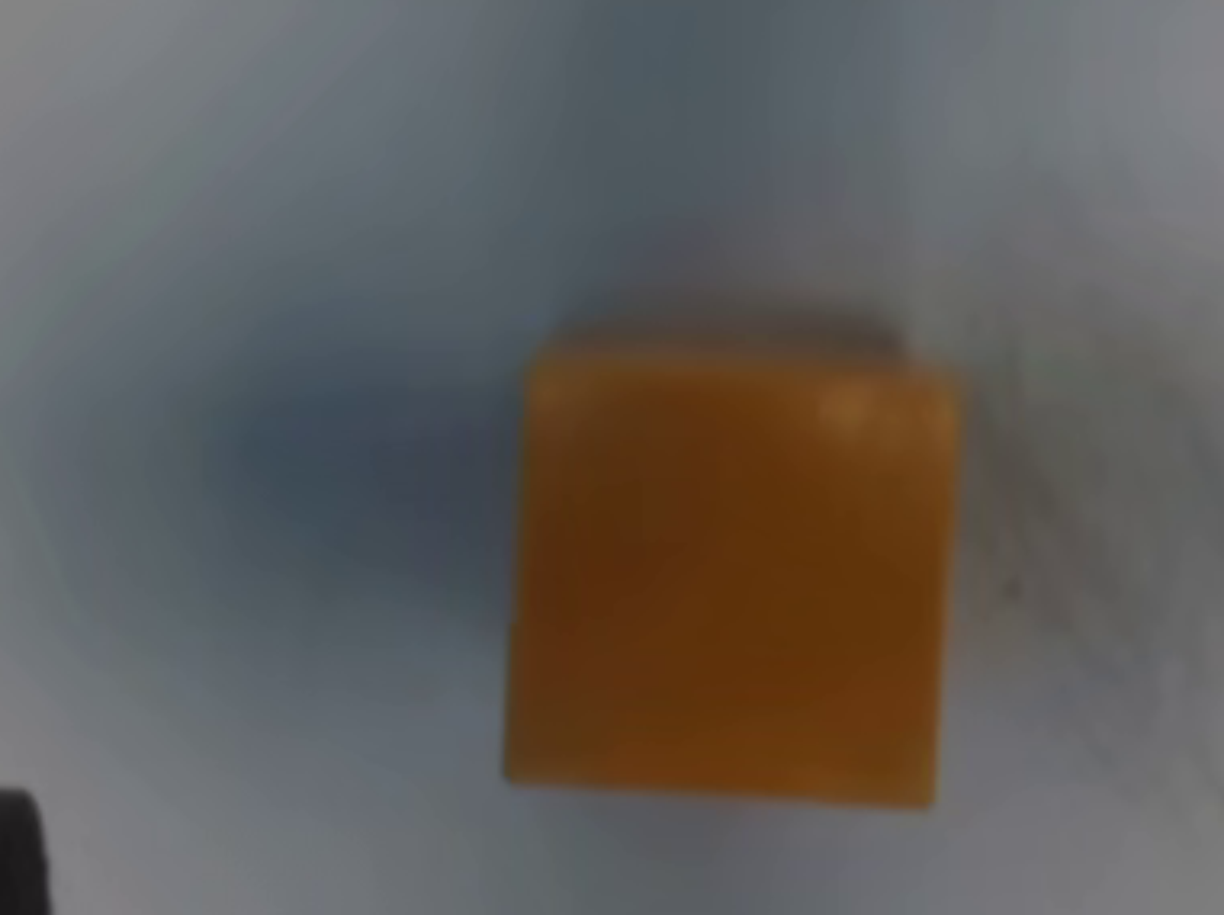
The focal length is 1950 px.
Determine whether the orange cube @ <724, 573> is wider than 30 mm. yes
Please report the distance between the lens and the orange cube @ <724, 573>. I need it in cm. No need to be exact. 19 cm, roughly.
